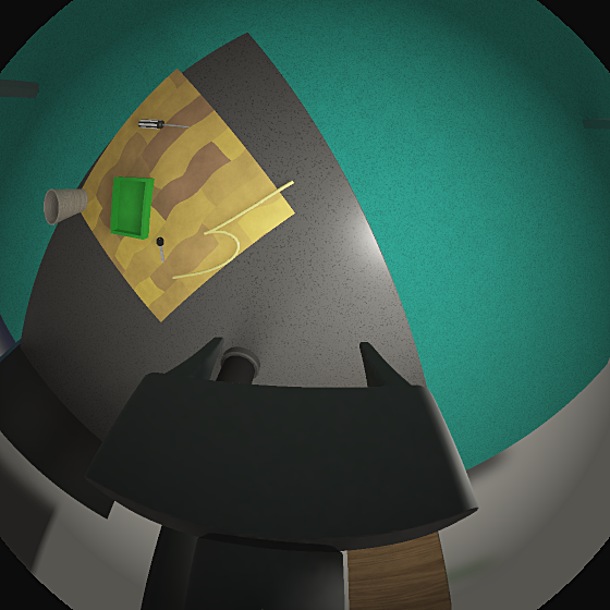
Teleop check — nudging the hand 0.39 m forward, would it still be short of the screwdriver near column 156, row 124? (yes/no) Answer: no
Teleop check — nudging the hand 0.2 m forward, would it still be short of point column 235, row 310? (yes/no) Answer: yes
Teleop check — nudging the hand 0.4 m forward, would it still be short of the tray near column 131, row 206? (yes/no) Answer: no
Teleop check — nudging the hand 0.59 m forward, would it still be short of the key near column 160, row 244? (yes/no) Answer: no
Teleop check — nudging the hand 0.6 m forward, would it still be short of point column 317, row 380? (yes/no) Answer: no
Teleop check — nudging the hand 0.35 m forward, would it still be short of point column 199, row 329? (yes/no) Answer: no
